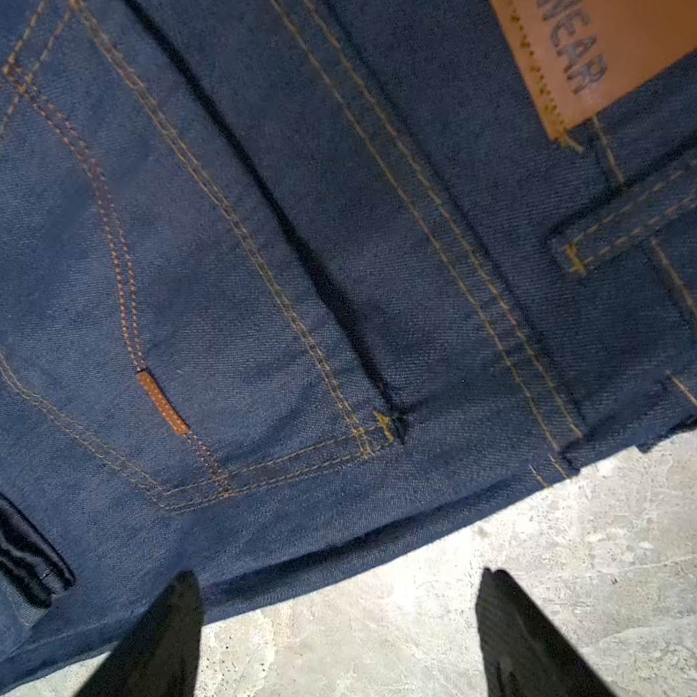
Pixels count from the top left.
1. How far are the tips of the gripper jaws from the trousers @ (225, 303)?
Approximately 9.5 cm.
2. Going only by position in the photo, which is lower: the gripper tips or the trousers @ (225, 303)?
The gripper tips.
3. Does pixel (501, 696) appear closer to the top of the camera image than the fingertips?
No.
